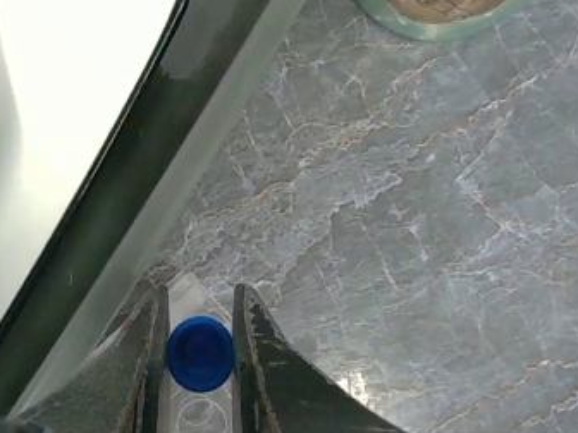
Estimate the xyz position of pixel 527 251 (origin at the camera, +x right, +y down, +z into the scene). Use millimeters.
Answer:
(86, 13, 257)

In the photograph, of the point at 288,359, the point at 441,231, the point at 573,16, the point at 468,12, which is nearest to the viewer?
the point at 288,359

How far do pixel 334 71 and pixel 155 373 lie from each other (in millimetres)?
175

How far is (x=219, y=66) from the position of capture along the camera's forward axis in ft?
0.78

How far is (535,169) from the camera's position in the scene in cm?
26.2

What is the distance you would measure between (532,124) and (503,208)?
3.5cm

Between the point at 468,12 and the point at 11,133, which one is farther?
the point at 468,12

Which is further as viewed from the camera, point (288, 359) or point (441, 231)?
point (441, 231)

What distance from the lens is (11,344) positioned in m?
0.19

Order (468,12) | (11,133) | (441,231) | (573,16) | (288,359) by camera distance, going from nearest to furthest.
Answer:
(288,359), (11,133), (468,12), (441,231), (573,16)

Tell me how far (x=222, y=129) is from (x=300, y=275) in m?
0.08

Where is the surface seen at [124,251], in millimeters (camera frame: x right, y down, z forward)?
(-42, 9, 168)

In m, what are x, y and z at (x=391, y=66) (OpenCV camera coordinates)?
(0.037, -0.056, 0.257)

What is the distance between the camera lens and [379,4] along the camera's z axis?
245 millimetres

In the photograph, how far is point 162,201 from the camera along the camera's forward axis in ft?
0.56

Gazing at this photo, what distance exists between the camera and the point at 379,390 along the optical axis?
9.43 inches

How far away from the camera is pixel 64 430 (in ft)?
0.24

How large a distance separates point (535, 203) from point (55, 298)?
0.576ft

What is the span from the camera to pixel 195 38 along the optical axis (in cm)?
24.2

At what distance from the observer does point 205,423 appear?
0.23m

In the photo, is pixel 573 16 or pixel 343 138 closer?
pixel 343 138

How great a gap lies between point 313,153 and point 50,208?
0.324 ft

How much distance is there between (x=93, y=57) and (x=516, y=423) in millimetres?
191
